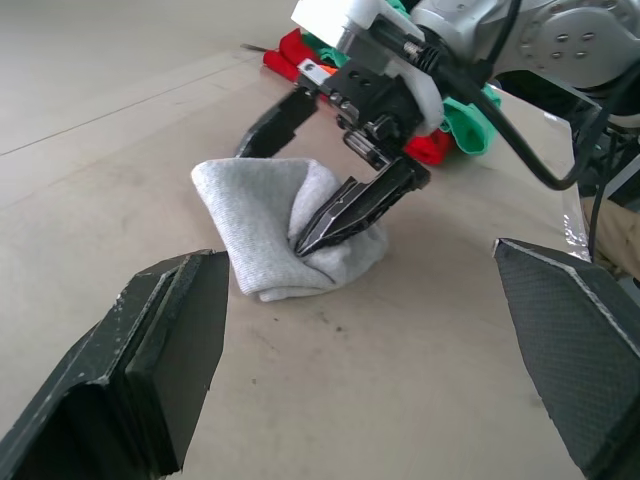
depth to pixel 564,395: 2.8 in
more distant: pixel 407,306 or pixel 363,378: pixel 407,306
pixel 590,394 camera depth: 2.5 in
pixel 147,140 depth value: 10.0 in
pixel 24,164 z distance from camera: 8.3 in
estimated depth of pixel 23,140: 8.8 in
